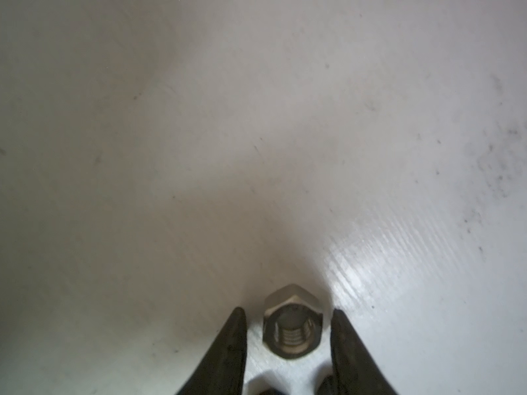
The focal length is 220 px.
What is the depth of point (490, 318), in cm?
10.2
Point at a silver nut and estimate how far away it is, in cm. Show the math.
Pixel: (292, 316)
Edge pixels: (263, 319), (322, 323)
Size in pixels = sqrt((322 - 263)**2 + (323 - 319)**2) = 59 px
Real size ~ 2.3 cm
Depth = focal length * real size / size in pixels = 220 * 2.3 / 59 = 8.6 cm
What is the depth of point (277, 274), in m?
0.094
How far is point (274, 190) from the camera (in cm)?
8.8
